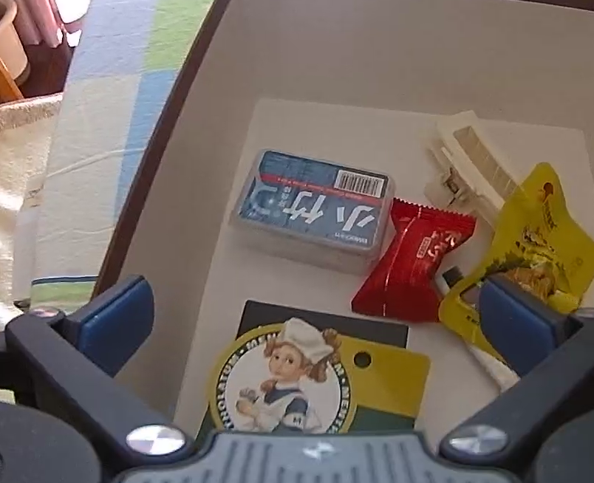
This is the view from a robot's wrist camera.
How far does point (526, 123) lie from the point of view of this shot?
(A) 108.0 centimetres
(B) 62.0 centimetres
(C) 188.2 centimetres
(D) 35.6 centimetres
(D)
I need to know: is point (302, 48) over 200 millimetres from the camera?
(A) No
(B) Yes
(B)
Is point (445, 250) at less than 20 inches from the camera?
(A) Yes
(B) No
(A)
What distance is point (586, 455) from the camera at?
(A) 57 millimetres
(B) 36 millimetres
(A)
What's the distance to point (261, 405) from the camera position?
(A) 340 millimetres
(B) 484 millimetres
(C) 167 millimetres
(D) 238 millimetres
(D)
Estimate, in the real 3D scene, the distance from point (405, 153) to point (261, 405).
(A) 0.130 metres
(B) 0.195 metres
(B)
